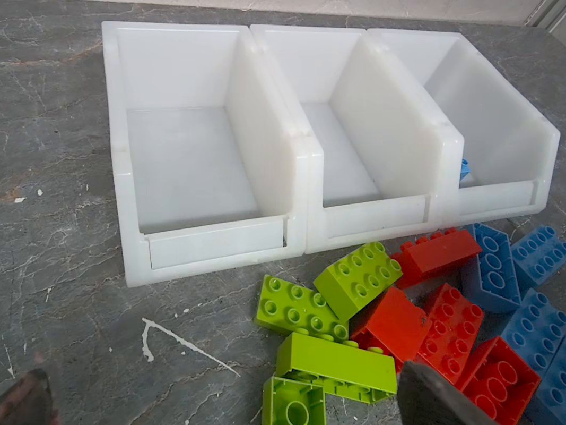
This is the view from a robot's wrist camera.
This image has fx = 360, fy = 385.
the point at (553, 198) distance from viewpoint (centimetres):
42.8
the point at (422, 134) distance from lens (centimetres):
29.9
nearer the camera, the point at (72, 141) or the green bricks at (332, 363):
green bricks at (332, 363)
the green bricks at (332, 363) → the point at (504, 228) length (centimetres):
25.1
